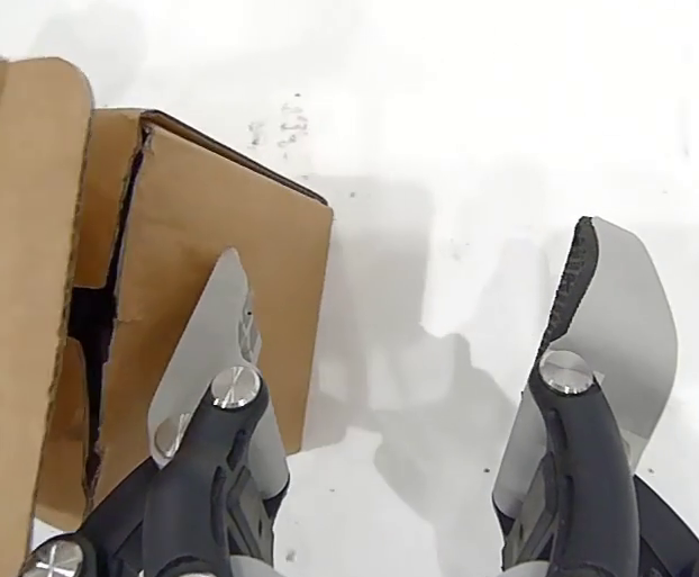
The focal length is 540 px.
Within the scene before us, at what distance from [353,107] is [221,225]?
7.8 cm

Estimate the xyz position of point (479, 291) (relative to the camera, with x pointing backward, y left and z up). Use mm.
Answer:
(-160, -37, -2)

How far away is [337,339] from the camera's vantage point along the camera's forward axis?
0.18 metres

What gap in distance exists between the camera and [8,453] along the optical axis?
4.20 inches

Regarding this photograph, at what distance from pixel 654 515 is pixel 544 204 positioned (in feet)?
0.32

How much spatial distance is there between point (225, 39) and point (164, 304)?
13.7 centimetres

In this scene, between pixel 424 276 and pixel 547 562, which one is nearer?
pixel 547 562

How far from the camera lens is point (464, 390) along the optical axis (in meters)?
0.16

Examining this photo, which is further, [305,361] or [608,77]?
[305,361]

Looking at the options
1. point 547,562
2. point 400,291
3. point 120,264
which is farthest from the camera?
point 400,291

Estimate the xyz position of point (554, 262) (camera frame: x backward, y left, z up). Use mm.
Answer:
(-151, -57, 6)

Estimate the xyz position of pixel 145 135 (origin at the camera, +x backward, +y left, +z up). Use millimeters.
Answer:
(-110, 41, 30)

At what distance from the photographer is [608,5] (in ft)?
0.48

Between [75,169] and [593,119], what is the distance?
131 mm

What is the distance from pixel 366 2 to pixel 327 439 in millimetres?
149

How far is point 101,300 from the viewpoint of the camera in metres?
0.11

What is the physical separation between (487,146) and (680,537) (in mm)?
119

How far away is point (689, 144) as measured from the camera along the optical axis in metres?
0.14

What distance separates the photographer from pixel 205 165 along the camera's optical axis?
12.3 cm

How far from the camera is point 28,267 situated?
4.22 inches

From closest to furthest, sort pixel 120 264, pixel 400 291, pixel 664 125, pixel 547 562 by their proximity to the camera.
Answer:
pixel 547 562, pixel 120 264, pixel 664 125, pixel 400 291

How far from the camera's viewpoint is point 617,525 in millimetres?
65
